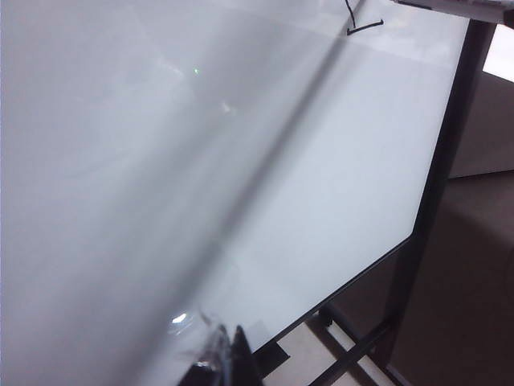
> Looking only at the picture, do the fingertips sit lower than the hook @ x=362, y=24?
Yes
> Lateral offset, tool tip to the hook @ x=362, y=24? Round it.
Right 9 cm
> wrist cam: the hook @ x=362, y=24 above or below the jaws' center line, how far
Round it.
Up 5 cm
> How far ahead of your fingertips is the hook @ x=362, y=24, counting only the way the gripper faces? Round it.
Around 28 cm
